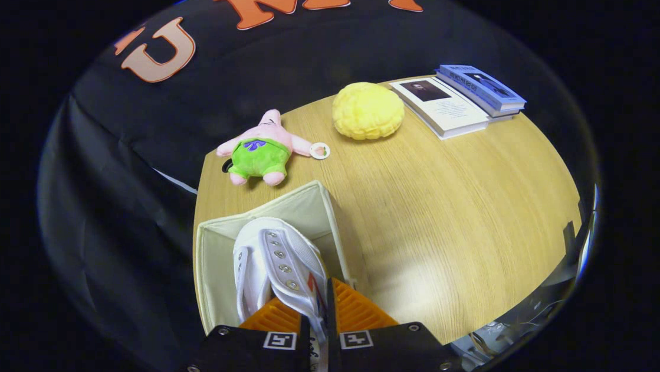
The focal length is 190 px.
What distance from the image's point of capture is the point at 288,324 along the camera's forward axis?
0.252 feet

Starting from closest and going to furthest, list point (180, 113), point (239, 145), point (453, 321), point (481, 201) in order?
point (453, 321) → point (481, 201) → point (239, 145) → point (180, 113)

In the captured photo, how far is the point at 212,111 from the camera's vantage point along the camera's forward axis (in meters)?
0.552

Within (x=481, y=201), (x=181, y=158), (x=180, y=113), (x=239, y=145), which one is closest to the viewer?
(x=481, y=201)

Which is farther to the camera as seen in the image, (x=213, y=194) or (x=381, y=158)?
(x=213, y=194)

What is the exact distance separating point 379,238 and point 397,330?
276mm

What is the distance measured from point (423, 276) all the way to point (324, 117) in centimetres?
52.1

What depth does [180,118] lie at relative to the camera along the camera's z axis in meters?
0.515

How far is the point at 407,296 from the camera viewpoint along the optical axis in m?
0.260

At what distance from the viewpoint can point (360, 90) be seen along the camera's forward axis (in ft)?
1.296

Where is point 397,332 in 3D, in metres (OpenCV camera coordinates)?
(0.033, 0.075, 0.059)

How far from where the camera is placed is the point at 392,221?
0.339 m

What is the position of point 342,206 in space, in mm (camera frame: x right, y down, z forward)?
(26, 47, 382)

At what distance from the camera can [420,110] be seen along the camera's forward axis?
42.9 centimetres

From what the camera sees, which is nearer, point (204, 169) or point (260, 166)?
point (260, 166)

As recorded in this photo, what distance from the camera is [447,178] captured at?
13.76 inches

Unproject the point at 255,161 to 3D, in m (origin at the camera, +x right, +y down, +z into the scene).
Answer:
(-0.157, -0.062, 0.388)

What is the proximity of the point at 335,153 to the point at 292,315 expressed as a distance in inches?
16.37

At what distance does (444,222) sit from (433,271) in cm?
10.5

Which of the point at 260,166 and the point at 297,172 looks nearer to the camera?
the point at 260,166

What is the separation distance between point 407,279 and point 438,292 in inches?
2.71

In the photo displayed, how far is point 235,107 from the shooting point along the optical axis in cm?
57.0

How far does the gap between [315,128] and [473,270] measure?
1.786 ft
